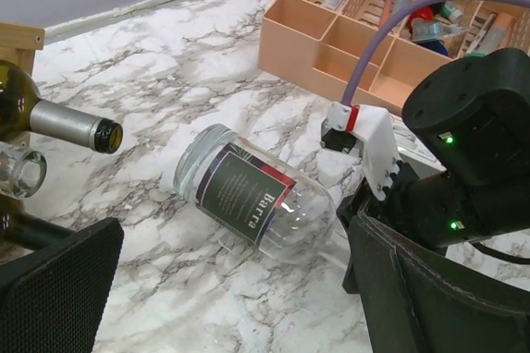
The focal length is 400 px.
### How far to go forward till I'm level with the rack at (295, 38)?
Approximately 15.0 in

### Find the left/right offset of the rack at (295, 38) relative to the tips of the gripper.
2.5 in right

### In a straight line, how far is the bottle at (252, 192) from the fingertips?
Approximately 9.2 in

